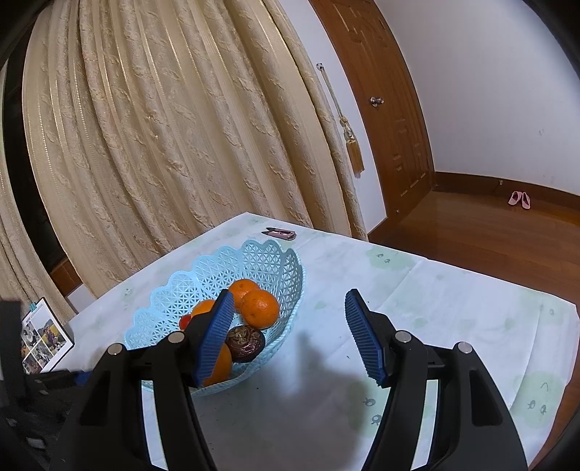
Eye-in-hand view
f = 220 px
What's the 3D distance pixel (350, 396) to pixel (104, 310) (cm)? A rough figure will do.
~57 cm
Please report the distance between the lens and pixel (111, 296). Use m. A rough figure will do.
~0.42 m
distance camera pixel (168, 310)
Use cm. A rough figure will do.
~25 cm
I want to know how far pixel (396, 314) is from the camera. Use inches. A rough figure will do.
~7 in
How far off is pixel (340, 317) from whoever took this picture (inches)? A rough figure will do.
~8 in
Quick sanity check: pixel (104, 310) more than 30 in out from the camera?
no
